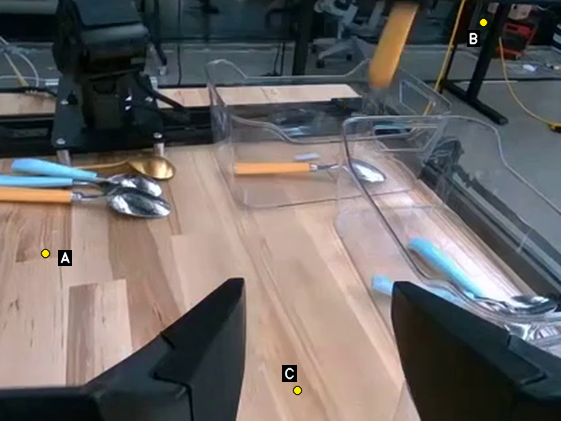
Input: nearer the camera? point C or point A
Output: point C
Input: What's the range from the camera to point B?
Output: 3.59 meters
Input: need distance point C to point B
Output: 4.06 meters
